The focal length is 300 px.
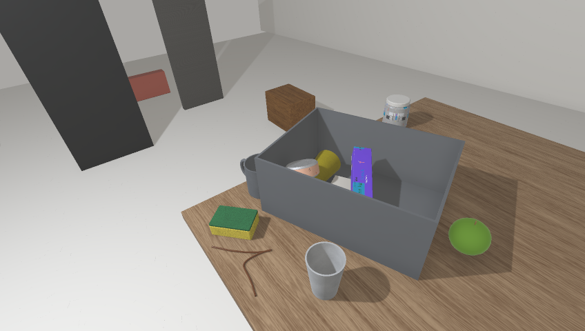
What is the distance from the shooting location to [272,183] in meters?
0.705

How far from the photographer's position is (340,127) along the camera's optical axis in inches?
34.54

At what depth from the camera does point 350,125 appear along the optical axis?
2.798 ft

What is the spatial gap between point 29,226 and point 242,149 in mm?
1386

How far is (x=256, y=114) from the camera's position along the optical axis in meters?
2.811

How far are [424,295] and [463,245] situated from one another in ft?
0.451

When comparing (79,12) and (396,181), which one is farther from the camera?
(79,12)

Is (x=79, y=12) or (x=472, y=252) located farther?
(x=79, y=12)

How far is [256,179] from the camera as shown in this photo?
30.98 inches

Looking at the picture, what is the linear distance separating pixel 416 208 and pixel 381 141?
7.88 inches

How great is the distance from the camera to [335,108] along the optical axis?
2840 millimetres

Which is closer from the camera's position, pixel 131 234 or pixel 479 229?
pixel 479 229

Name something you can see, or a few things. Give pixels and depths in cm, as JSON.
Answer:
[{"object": "sponge", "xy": [234, 222], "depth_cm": 71.2}, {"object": "cup", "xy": [325, 264], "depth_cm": 60.6}, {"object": "can", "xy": [305, 167], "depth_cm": 72.9}]

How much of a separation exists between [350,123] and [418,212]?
0.981 ft

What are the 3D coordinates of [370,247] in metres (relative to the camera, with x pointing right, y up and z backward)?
(0.167, -0.175, -0.637)

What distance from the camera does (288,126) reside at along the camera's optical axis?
246.6cm

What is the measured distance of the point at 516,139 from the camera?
3.303 feet

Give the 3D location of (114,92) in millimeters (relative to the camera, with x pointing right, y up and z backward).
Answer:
(-1243, 514, -2095)
